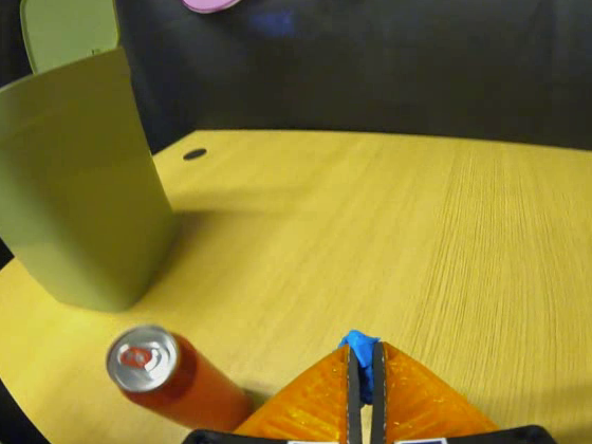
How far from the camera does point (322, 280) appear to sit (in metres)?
0.366

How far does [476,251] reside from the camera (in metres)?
0.342

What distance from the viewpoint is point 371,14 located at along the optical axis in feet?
1.614

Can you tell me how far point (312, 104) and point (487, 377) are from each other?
652mm

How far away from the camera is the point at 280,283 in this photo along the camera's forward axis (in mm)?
375

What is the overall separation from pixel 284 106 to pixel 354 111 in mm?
166

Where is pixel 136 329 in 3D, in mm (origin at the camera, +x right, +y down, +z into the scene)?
(-112, 82, 201)

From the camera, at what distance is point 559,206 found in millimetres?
359

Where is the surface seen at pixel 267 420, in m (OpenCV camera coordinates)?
(-0.013, 0.070, 0.088)

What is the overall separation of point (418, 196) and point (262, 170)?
0.959 feet

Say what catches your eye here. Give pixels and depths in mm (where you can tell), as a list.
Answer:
- bin [59,182]
- yellow wooden table [450,256]: 348 mm
- red pop can [170,377]: 170 mm

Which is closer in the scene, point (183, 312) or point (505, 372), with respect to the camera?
point (505, 372)

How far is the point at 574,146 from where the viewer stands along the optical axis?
45.7 centimetres

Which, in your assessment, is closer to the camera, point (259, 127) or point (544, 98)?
point (544, 98)

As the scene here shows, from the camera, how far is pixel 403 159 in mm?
548

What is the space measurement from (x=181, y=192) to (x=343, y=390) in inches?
22.40

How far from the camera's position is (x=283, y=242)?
434 millimetres

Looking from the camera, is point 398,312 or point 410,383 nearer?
point 410,383
